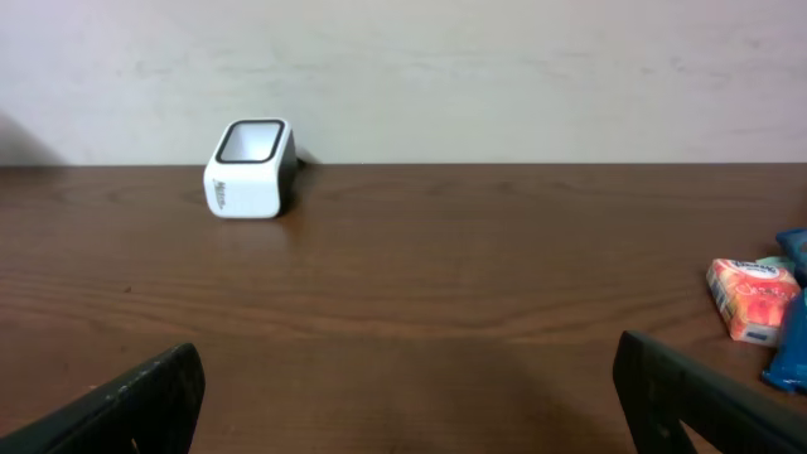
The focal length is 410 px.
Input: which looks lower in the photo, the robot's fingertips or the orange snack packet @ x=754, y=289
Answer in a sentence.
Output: The robot's fingertips are lower in the photo.
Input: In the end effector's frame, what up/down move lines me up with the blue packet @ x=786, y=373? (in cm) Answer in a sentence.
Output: For the arm to point straight at the blue packet @ x=786, y=373, its up/down shift in the gripper's own frame is 12.6cm down.
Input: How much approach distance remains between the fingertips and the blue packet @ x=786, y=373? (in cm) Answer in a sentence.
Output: The approach depth from the fingertips to the blue packet @ x=786, y=373 is about 12.9cm.
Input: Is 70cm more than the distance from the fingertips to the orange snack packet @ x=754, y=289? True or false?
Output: true
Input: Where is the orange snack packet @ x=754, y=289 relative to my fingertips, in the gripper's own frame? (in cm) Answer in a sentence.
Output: The TCP reaches the orange snack packet @ x=754, y=289 after a tool-frame translation of 26.7cm right, 10.0cm down and 18.9cm forward.
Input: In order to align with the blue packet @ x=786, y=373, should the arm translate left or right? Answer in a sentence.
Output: To bring the tool in line with the blue packet @ x=786, y=373, nudge it right.
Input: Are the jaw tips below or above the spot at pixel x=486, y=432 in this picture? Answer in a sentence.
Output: In the picture, the jaw tips are above the spot at pixel x=486, y=432.
